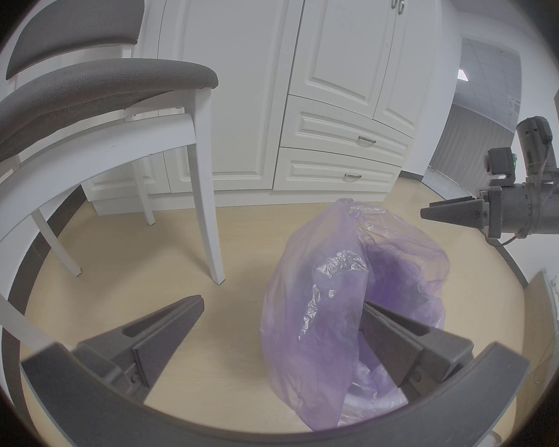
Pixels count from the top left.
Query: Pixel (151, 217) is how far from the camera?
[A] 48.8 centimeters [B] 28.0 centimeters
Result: A
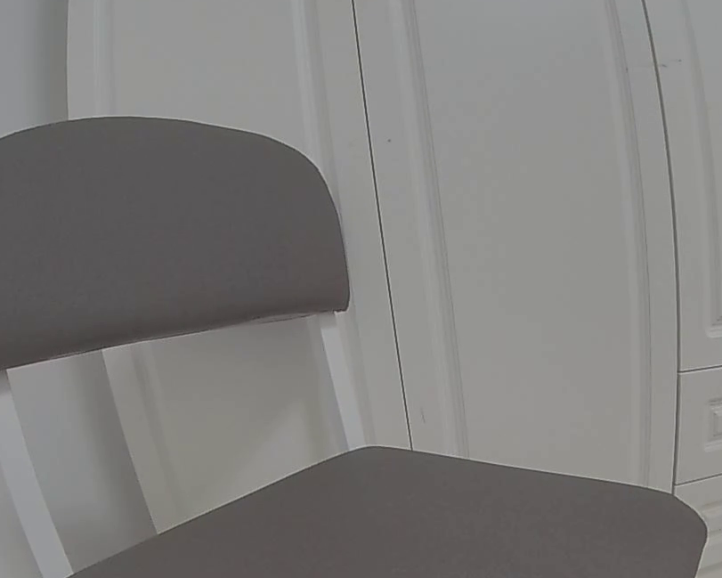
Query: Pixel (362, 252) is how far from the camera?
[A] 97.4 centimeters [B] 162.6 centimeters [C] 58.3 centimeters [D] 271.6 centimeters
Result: C
